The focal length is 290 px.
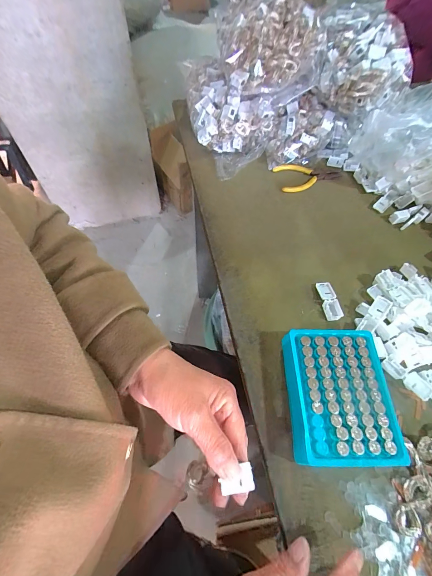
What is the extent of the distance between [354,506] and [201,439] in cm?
17.0

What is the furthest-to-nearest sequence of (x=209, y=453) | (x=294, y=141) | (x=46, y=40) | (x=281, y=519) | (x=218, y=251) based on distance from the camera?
(x=46, y=40) → (x=294, y=141) → (x=218, y=251) → (x=281, y=519) → (x=209, y=453)

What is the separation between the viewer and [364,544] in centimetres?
25.7

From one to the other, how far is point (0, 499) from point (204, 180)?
454mm

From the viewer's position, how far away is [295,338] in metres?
0.326

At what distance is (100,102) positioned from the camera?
0.862 meters

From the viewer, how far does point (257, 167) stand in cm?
51.1

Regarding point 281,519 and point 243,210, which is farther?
point 243,210

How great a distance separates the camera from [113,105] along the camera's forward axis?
880 millimetres

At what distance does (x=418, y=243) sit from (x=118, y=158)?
3.296ft

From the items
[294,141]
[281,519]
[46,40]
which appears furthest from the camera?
[46,40]

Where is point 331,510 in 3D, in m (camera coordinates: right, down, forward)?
(0.107, 0.207, 0.271)

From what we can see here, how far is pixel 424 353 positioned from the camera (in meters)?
0.333

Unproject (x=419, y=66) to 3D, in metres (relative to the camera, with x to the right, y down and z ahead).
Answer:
(0.648, -0.704, 0.920)

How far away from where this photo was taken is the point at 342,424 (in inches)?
10.93

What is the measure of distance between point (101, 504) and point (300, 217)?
0.424 m

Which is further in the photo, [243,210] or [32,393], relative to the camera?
[243,210]

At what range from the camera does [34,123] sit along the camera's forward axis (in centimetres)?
89.5

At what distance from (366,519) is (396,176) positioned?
1.501 feet

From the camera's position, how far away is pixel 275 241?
427 mm

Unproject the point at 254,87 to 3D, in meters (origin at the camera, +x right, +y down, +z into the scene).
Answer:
(0.056, -0.289, 0.418)

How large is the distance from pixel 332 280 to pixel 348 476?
22.9 cm

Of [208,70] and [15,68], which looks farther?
[15,68]
